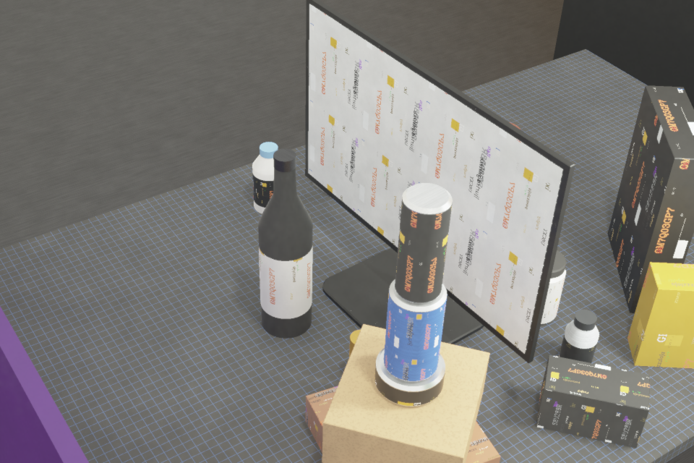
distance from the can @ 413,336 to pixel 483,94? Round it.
Between the can @ 413,336 and pixel 483,94, the distance is 100 centimetres.
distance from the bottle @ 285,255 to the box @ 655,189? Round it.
Between the bottle @ 285,255 and the box @ 655,189, the distance is 54 centimetres.
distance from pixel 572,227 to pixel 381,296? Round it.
Between pixel 572,227 and pixel 381,296, the distance is 38 centimetres.
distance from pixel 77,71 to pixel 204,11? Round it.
Between pixel 77,71 and pixel 204,11, the distance is 60 centimetres.
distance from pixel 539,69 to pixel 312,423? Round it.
Between pixel 539,69 and pixel 312,423, the distance is 110 centimetres.
